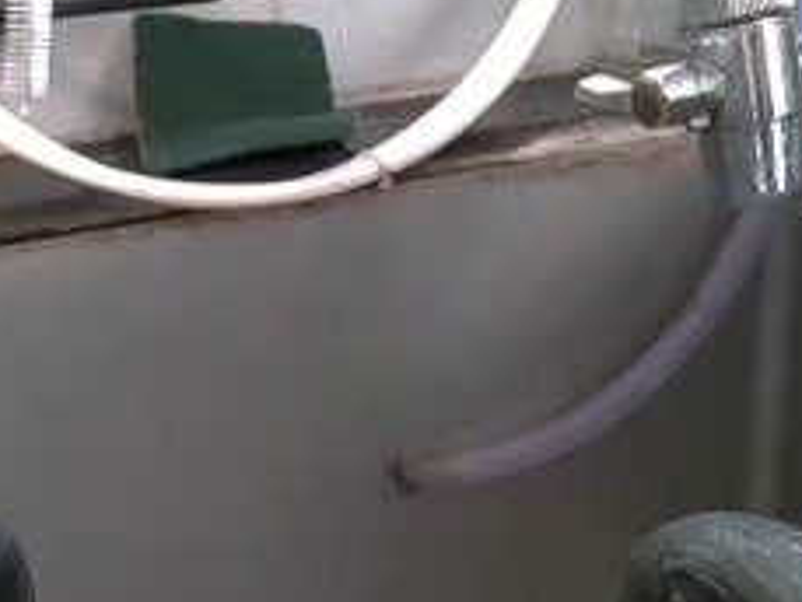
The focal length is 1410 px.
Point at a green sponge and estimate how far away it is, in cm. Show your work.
Pixel: (225, 89)
Edge pixels: (138, 95), (330, 79)
Size in the image = sqrt((330 - 138)^2 + (95 - 79)^2) = 193 px
Physical size ≈ 6.1 cm
Depth = focal length * physical size / size in the image = 1410 * 6.1 / 193 = 44.6 cm
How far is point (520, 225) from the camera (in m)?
0.434
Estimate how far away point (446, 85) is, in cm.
47.5
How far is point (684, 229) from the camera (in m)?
0.448
